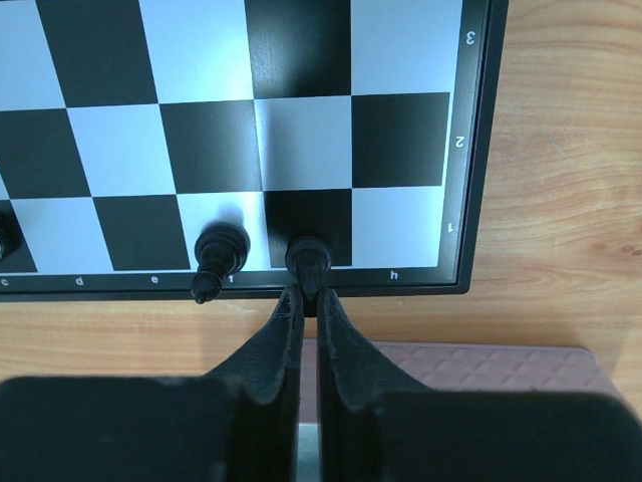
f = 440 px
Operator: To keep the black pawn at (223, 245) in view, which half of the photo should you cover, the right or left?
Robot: Right
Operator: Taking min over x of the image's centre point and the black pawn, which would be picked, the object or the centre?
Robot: The object
